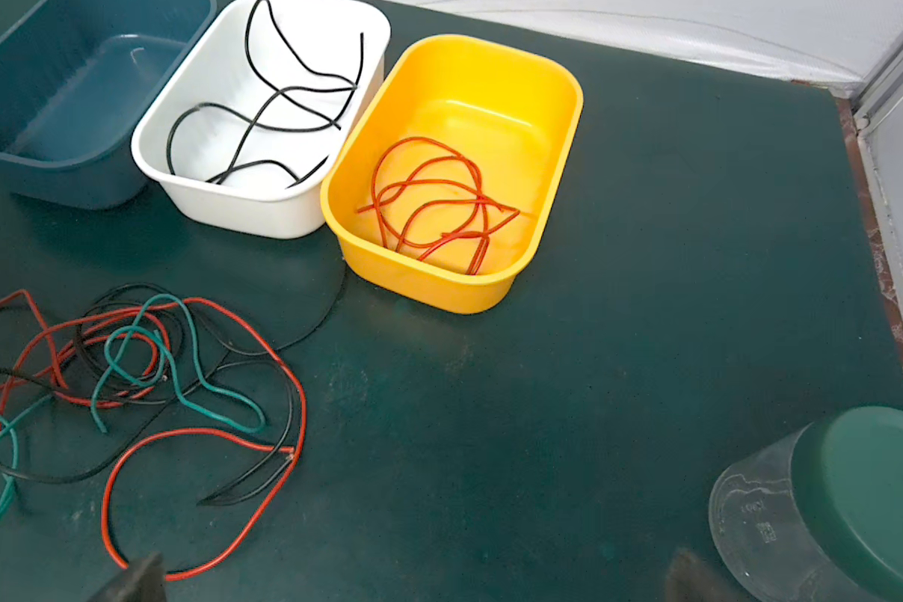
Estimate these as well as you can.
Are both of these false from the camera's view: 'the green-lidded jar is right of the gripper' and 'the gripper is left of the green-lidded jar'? no
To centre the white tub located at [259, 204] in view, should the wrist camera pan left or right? left
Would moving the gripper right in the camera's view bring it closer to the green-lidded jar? yes
